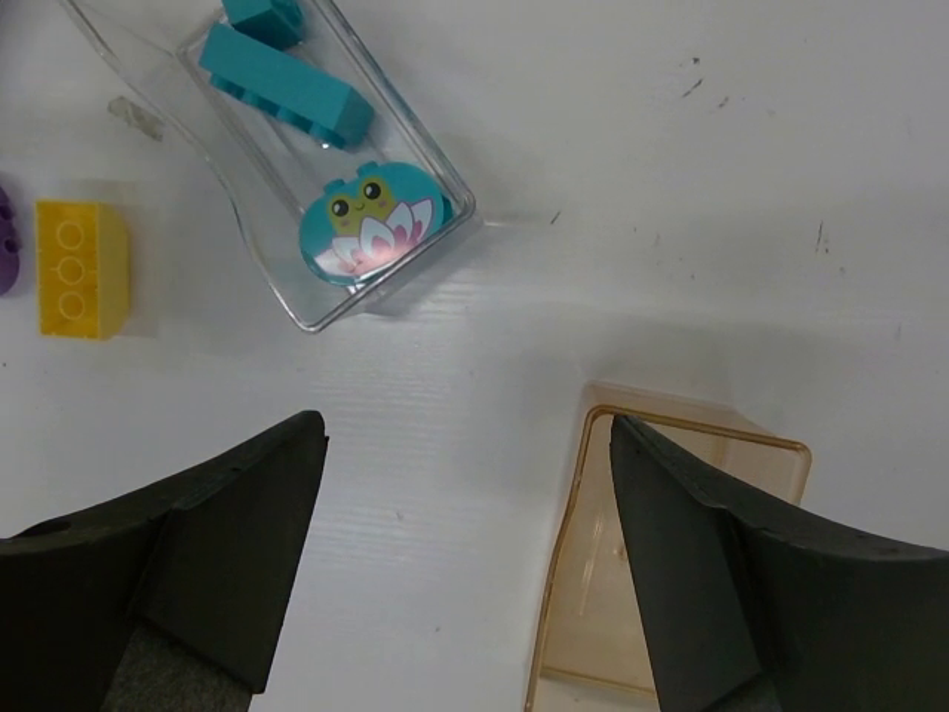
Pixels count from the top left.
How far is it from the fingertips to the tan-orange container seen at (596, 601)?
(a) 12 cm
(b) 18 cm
b
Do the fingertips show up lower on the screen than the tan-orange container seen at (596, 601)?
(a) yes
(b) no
b
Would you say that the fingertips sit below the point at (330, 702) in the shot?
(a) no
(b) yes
a
